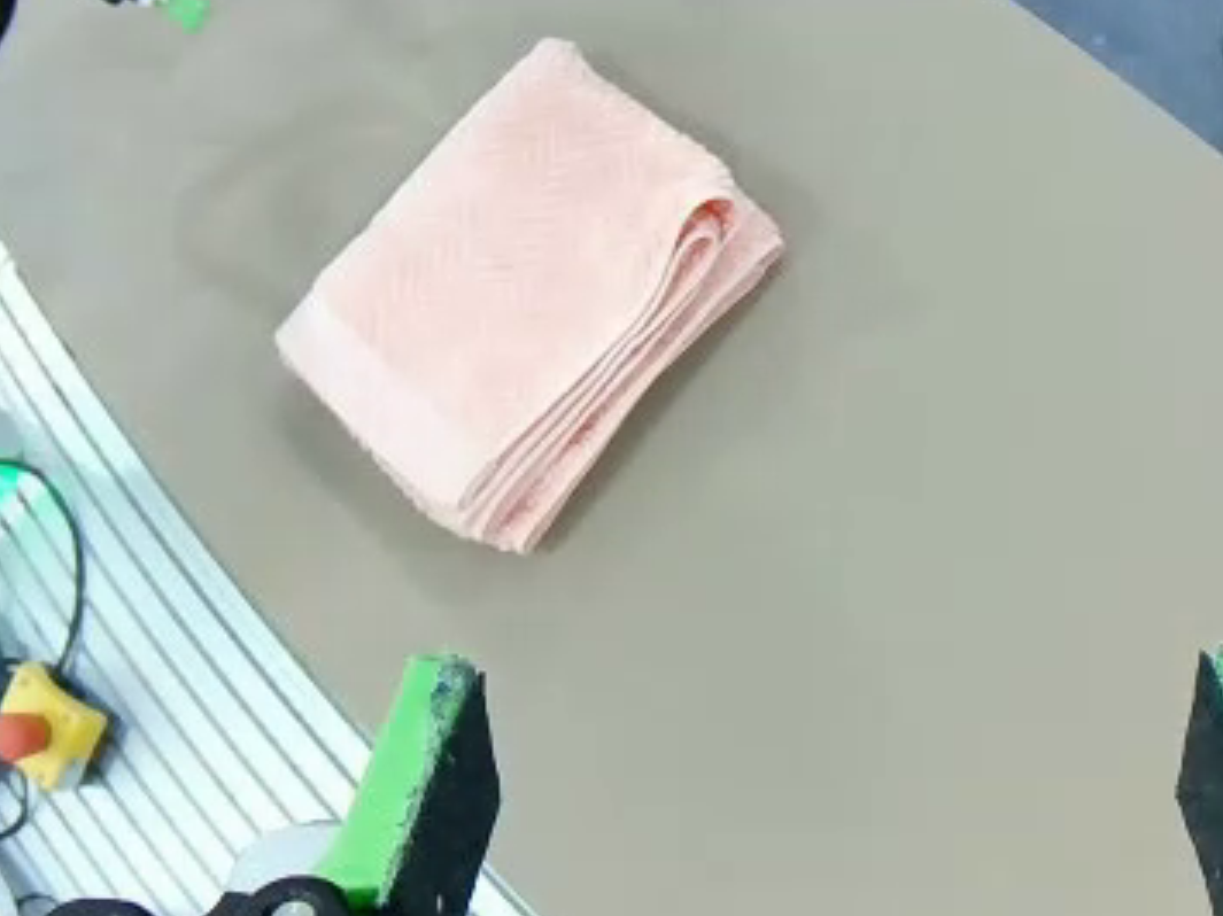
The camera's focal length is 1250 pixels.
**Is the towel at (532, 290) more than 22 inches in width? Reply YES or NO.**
NO.

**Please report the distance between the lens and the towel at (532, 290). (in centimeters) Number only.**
68.9

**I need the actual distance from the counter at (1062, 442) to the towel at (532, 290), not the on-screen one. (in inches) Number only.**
12.2

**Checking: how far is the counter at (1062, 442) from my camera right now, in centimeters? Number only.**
68.7

